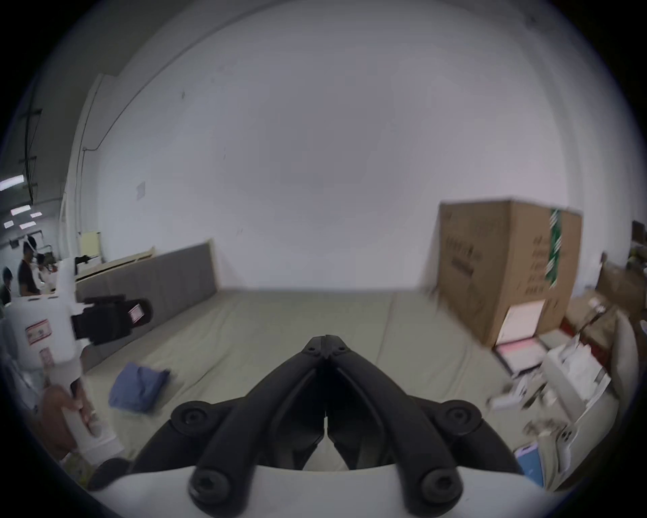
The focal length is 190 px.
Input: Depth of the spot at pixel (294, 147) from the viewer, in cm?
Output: 101.9 centimeters
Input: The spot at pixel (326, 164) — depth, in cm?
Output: 101.3 centimeters
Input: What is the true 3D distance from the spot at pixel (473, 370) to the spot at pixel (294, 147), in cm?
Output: 134.6 centimeters
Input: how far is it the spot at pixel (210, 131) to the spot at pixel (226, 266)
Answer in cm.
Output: 106.7 centimeters
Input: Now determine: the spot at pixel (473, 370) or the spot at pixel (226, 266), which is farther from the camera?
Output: the spot at pixel (226, 266)
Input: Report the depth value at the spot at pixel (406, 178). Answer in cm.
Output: 94.5 centimeters
